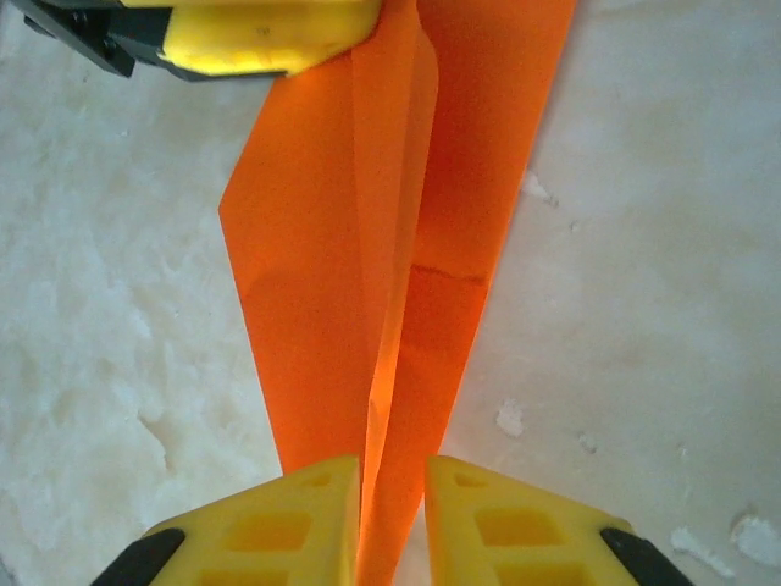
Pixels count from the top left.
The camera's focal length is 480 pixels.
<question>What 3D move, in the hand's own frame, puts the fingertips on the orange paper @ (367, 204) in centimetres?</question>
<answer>0.7 to the left, 3.8 up, 6.3 forward</answer>
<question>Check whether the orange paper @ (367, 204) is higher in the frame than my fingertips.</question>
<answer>yes</answer>
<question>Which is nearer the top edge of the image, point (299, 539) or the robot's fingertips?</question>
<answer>the robot's fingertips</answer>
